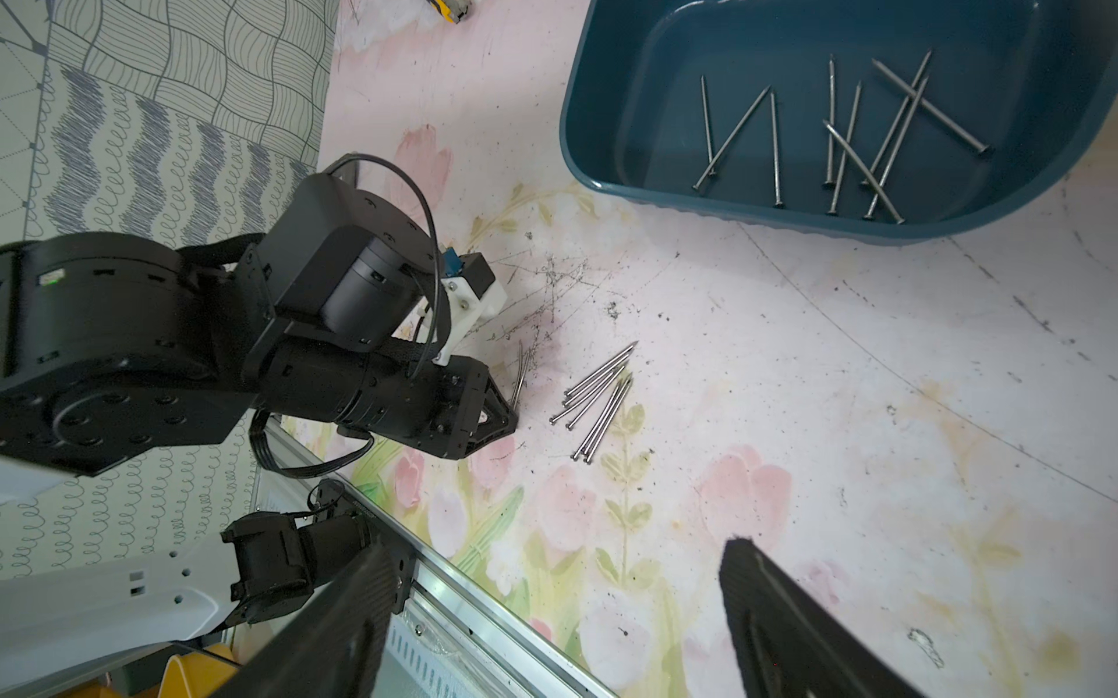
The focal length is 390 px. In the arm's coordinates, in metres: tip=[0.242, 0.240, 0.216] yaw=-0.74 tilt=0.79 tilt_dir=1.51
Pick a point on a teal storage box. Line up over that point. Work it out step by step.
Teal storage box: pixel (581, 152)
Going straight down, the gripper lands at: (719, 455)
Gap right in the picture ≈ -0.073 m
Gap up in the picture ≈ 0.197 m
Picture right, in the arm's axes = (cos(yaw), sin(yaw)) = (cos(-0.74), sin(-0.74)) = (0.738, -0.674)
Picture up, in the arm's axes = (-sin(yaw), cos(yaw)) = (0.674, 0.738)
Move = gap right × picture right + gap up × picture up = -0.073 × (0.738, -0.674) + 0.197 × (0.674, 0.738) = (0.079, 0.195) m
Goal = tip + move = (0.242, 0.240) + (0.079, 0.195) = (0.321, 0.435) m
Distance to move = √(0.079² + 0.195²) = 0.210 m
Lined up already (within 0.02 m)? 0.210 ≥ 0.02, so no
